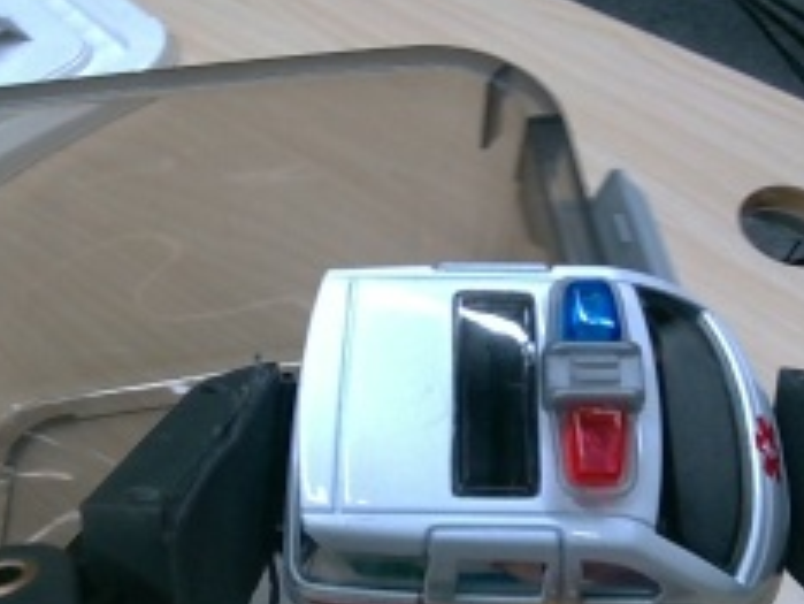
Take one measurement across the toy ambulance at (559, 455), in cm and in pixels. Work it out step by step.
Actual span: about 5.2 cm
Edge pixels: (294, 447), (780, 463)
Span in the image = sqrt((780 - 294)^2 + (463 - 447)^2) = 486 px
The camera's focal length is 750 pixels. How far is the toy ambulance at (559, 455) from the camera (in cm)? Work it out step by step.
Depth = focal length * actual span / span in the image = 750 * 5.2 / 486 = 8.0 cm
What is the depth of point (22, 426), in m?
0.29
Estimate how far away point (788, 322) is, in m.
0.32
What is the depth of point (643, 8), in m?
1.48
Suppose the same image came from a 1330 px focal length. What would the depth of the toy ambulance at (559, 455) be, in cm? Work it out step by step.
Depth = focal length * actual span / span in the image = 1330 * 5.2 / 486 = 14.2 cm
